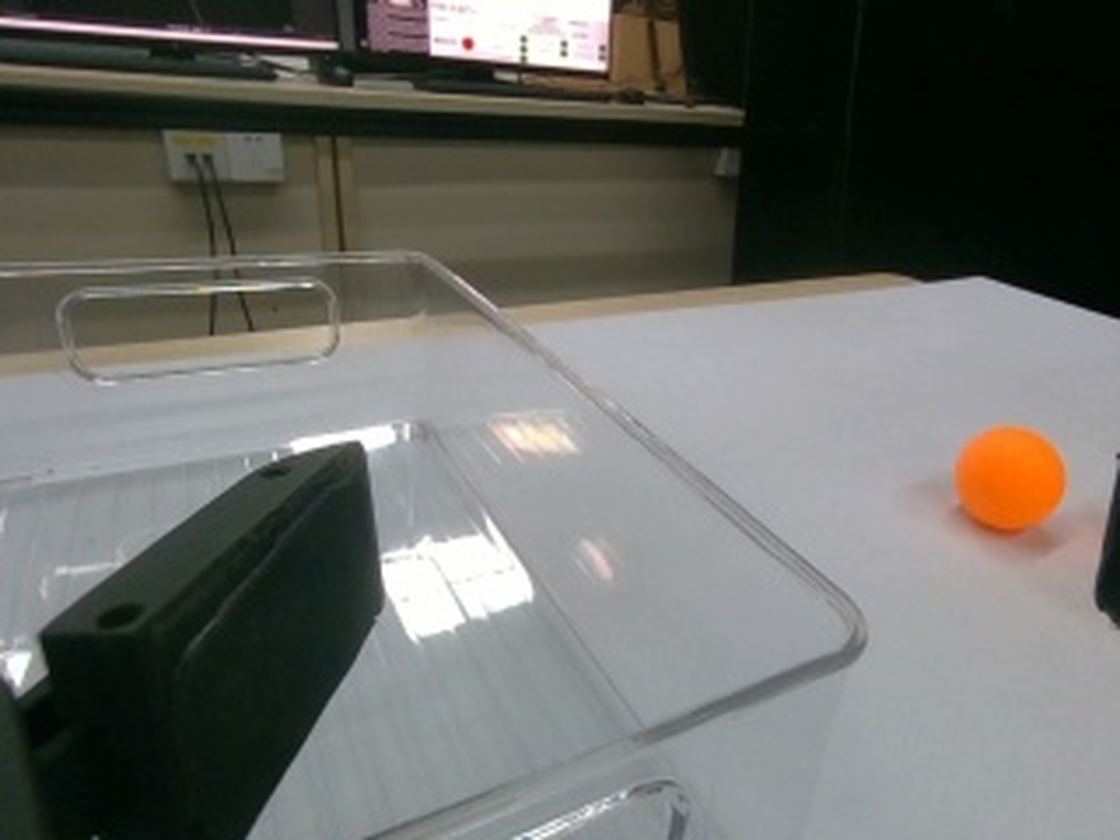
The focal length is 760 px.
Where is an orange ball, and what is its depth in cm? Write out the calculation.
Pixel: (1009, 463)
Opposite edges: (1011, 428), (1011, 530)
Apparent size = 530 − 428 = 102 px
True size ≈ 3.8 cm
Depth = focal length × true size ÷ apparent size = 760 × 3.8 ÷ 102 = 28.3 cm
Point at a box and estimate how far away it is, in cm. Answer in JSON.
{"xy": [586, 694], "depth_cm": 20.2}
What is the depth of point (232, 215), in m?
1.33
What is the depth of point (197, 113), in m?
1.22
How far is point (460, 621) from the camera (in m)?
0.22
